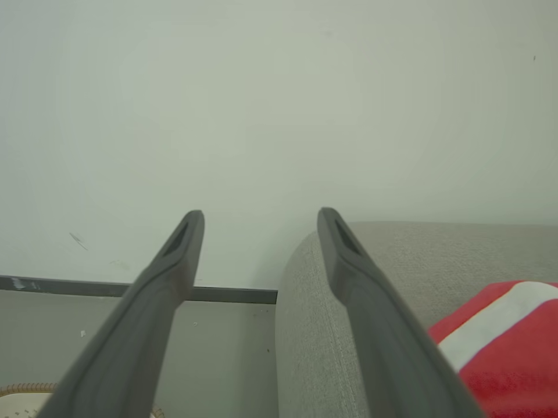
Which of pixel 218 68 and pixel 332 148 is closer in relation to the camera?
pixel 218 68

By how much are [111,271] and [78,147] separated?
1.003 ft

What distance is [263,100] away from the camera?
1.514ft

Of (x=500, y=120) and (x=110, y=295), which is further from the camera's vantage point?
(x=110, y=295)

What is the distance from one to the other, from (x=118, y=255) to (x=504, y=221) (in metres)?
0.80

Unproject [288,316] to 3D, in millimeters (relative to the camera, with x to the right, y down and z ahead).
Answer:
(13, 143, 387)

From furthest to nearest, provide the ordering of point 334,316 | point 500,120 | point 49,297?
point 49,297 → point 500,120 → point 334,316

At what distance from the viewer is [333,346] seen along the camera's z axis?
278 mm

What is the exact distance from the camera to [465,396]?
0.174 feet

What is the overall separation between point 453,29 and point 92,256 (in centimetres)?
78.4

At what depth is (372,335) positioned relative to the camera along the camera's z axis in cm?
6.8

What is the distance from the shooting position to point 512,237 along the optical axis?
0.41 meters

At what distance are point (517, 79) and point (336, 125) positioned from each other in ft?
0.89

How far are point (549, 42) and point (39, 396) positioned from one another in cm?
87.7

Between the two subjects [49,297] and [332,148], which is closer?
[332,148]

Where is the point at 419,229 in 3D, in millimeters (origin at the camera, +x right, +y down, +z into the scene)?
(195, 28, 424)

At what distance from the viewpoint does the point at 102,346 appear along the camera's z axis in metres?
0.06

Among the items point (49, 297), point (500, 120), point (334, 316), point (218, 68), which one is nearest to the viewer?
point (334, 316)

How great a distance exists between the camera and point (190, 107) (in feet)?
1.51

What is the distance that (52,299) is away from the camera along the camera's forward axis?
643 mm

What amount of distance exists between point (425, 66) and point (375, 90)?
0.248ft

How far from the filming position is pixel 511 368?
0.16 meters

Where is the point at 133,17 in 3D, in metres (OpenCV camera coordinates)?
(-0.209, -0.280, 0.389)
